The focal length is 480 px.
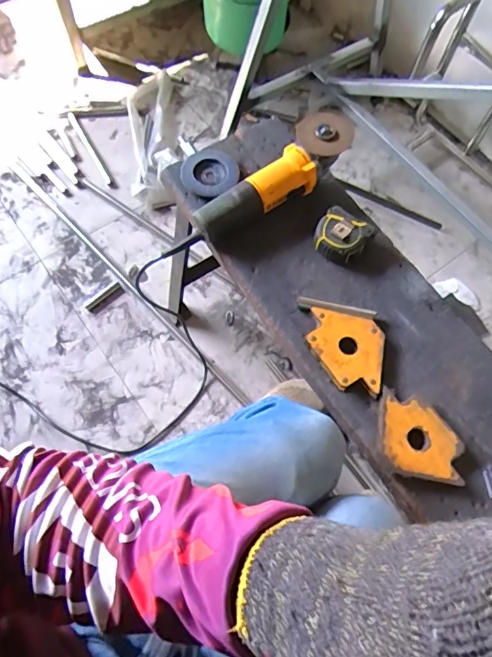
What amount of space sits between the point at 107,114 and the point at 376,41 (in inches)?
27.95

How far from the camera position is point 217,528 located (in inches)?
8.16

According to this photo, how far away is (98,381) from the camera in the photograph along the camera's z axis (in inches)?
40.95

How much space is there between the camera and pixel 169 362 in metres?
1.070

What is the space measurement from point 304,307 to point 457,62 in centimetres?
98.6

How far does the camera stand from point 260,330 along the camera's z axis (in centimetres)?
111.3

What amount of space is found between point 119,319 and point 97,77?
0.686m

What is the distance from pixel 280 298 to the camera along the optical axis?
0.716 m

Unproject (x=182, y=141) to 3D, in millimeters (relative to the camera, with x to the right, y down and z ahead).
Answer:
(-171, -503, 1282)

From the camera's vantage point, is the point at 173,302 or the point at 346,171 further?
the point at 346,171

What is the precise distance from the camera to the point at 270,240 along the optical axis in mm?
792

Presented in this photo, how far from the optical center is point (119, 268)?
1143 mm

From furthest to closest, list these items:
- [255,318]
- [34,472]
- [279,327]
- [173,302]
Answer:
[255,318] > [173,302] > [279,327] > [34,472]

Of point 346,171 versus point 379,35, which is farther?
point 346,171

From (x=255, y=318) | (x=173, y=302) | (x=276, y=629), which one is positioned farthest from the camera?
(x=255, y=318)

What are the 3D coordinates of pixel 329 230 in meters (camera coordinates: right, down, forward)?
(0.127, -0.149, 0.729)

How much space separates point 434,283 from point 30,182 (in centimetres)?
102.8

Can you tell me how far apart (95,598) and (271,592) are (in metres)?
0.110

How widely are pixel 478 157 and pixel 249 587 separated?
4.767 feet

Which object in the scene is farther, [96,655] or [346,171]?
[346,171]

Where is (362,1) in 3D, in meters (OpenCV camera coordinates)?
(0.338, -0.949, 1.383)

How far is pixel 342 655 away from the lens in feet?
0.475

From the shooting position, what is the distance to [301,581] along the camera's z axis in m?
0.168
